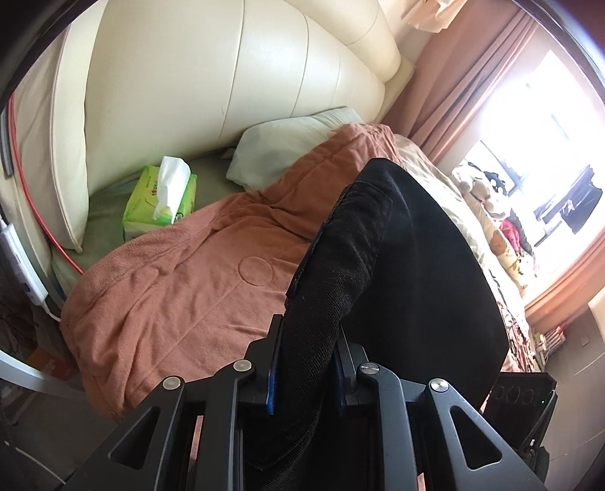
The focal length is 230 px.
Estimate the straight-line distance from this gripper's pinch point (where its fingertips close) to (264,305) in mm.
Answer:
202

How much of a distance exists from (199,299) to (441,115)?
1646 mm

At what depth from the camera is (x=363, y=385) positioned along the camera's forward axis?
0.234ft

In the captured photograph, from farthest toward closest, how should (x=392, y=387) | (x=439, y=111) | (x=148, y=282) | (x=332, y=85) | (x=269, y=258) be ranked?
(x=439, y=111) > (x=332, y=85) > (x=269, y=258) > (x=148, y=282) > (x=392, y=387)

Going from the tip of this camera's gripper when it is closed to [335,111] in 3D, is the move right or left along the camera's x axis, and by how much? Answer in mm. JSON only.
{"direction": "right", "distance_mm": 103}

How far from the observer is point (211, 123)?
0.35 metres

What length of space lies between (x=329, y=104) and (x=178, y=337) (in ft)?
2.47

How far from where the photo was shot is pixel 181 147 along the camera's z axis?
0.34 m

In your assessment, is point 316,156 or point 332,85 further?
point 332,85

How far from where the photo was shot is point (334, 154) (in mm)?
415

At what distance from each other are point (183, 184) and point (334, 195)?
0.865 ft

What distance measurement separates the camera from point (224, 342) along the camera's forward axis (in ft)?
0.85

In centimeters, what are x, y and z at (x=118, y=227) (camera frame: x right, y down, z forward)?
(-27.5, -5.1, 26.1)

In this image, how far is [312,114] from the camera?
1.961 ft

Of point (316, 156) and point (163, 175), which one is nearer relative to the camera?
point (163, 175)

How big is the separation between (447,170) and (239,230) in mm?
1589

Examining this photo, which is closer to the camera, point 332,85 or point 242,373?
point 242,373

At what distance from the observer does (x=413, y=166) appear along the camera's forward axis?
0.93 metres

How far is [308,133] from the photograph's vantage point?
0.45 metres

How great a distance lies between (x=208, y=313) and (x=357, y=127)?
451mm

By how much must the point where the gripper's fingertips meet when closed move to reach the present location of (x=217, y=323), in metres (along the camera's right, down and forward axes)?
(-0.107, 0.042, 0.138)

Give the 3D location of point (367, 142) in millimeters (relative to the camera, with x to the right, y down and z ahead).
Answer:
(138, -256, 441)

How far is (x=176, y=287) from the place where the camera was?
26.1 centimetres

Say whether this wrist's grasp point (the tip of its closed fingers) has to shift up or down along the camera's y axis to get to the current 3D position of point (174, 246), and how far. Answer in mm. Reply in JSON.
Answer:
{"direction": "up", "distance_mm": 53}

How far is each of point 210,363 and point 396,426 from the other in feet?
0.79

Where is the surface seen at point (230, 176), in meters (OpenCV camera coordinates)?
(-0.151, -0.175, 0.439)

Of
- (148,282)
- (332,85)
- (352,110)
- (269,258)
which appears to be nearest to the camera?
(148,282)
